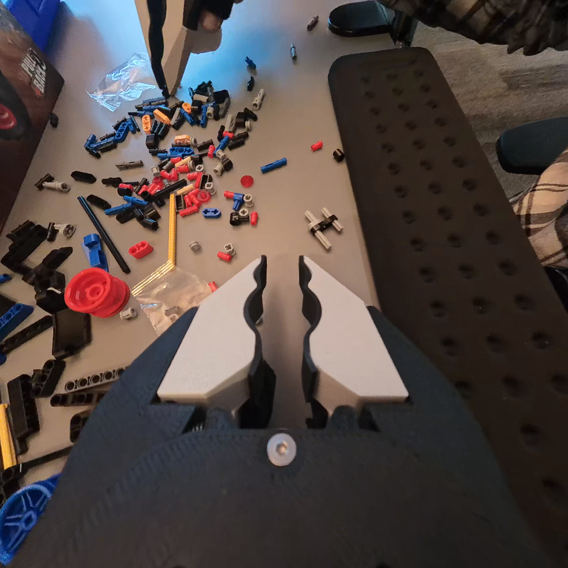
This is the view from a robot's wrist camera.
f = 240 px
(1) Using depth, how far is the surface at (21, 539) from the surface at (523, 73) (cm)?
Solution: 218
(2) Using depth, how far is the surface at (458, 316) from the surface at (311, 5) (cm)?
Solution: 41
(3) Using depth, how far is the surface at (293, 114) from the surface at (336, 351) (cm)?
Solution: 25
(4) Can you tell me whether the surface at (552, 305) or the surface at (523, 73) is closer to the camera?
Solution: surface at (552, 305)
